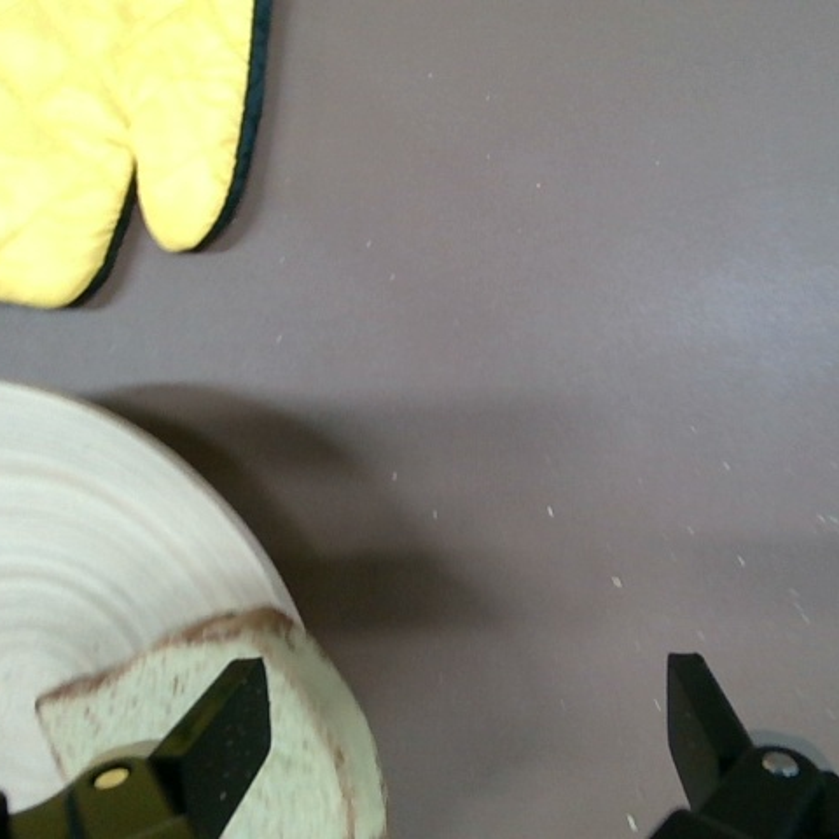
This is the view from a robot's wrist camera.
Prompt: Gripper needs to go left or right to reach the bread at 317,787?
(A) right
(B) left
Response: (B)

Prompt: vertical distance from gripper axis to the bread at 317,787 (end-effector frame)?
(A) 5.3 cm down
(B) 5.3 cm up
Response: (A)

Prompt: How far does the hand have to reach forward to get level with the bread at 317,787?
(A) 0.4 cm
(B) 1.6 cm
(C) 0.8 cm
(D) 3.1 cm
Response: (D)

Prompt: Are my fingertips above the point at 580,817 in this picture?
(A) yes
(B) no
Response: (A)

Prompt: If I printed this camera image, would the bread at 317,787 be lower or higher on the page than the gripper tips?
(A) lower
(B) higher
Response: (A)

